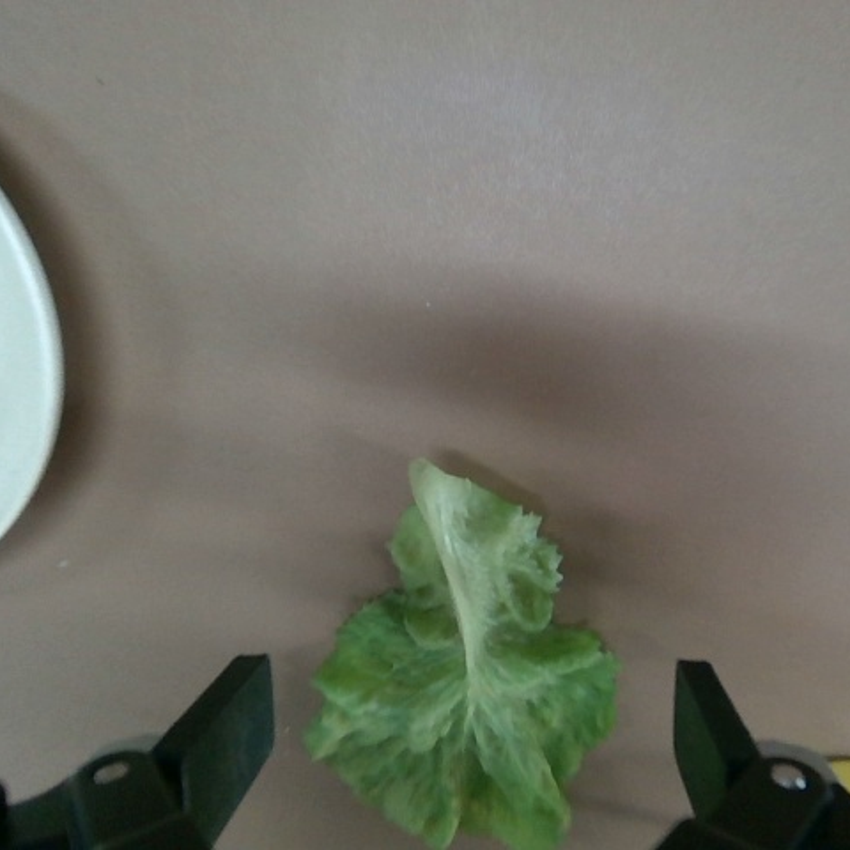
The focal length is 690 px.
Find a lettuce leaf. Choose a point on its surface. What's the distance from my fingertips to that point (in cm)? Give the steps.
Where the fingertips would meet: at (479, 677), depth ≈ 16.4 cm
Lettuce leaf: at (468, 703), depth ≈ 26.0 cm
Forward = object depth - fingertip depth = 26.0 - 16.4 = 9.6 cm
Right of the fingertips ≈ -1.1 cm
Down from the fingertips ≈ 4.5 cm
Distance = √(forward² + right² + down²) = √(9.6² + (-1.1)² + 4.5²) = 10.7 cm
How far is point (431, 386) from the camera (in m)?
0.245
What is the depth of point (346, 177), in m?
0.227
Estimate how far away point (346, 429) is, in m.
0.250
